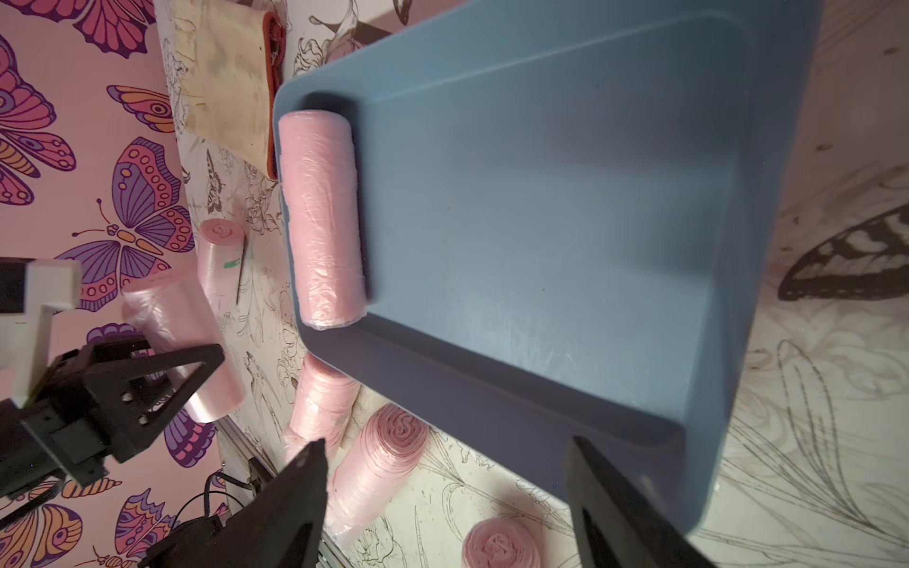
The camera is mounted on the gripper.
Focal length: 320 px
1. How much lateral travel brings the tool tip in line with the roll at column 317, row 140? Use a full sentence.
In the left-right direction, the roll at column 317, row 140 is displaced from the claw by 8.6 cm left.
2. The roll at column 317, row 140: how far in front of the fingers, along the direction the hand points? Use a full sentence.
The approach-axis offset between the TCP and the roll at column 317, row 140 is 16.0 cm.
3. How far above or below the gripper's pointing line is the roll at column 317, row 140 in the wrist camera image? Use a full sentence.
Aligning the fingers with the roll at column 317, row 140, as seen in the wrist camera, takes a vertical move of 7.0 cm up.
